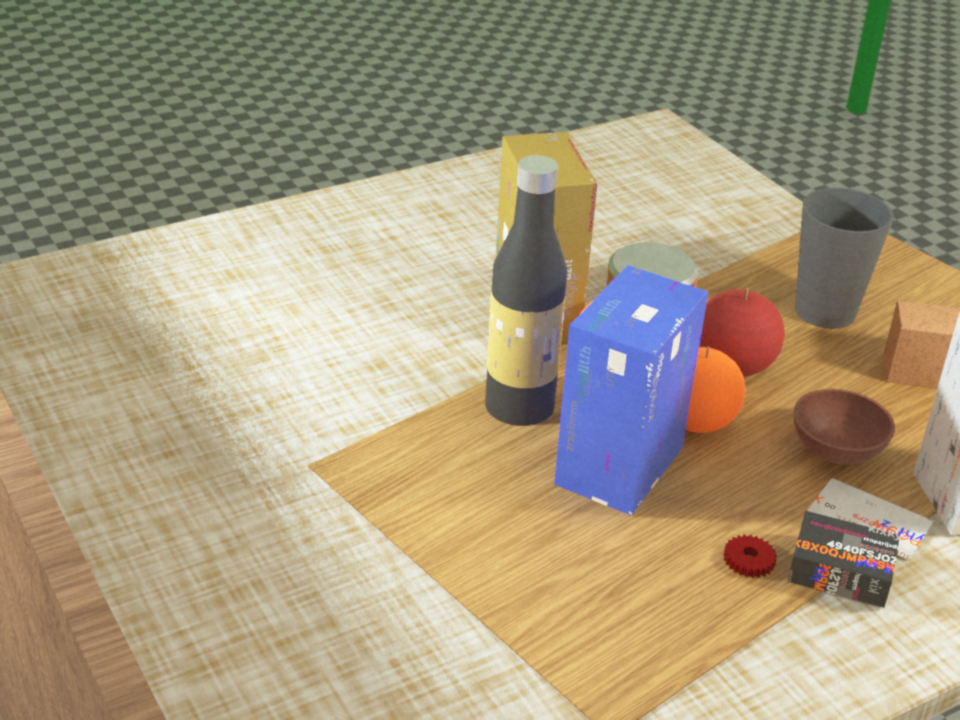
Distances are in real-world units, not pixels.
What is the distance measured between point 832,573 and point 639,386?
196 mm

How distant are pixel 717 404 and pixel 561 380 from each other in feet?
0.503

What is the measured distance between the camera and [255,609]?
103.1 cm

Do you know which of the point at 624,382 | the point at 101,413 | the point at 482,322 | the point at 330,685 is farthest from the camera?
the point at 482,322

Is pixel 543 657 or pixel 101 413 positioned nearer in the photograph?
pixel 543 657

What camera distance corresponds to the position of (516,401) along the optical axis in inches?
47.12

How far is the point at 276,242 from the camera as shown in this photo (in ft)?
4.706

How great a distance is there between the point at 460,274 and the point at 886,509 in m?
0.472

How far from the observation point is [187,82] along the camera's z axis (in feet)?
11.831

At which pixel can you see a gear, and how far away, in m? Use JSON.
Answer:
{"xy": [746, 563], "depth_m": 1.078}

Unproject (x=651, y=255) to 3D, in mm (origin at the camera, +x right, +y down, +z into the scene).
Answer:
(163, -99, 1375)

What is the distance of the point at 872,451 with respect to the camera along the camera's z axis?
3.802 feet

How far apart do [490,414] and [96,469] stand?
325 millimetres

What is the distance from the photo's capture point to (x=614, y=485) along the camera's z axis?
3.671 feet

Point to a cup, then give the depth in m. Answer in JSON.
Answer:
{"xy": [838, 253], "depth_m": 1.293}

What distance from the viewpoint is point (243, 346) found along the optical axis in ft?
4.231

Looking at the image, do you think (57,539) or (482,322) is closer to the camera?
(57,539)

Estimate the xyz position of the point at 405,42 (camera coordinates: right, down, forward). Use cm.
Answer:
(-19.9, -84.9, 386.1)

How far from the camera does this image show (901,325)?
1.254 meters
